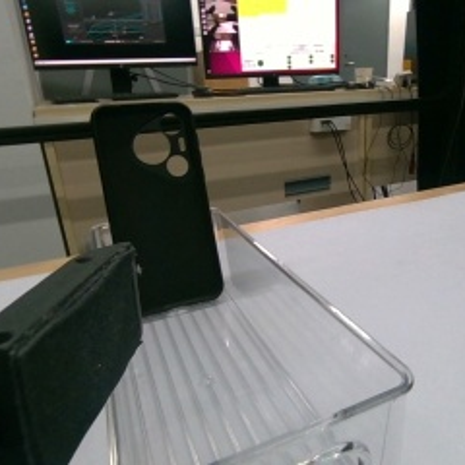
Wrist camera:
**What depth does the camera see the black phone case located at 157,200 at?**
roughly 33.6cm

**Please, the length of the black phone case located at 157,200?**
roughly 16.1cm

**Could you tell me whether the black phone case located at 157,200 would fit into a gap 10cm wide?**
yes

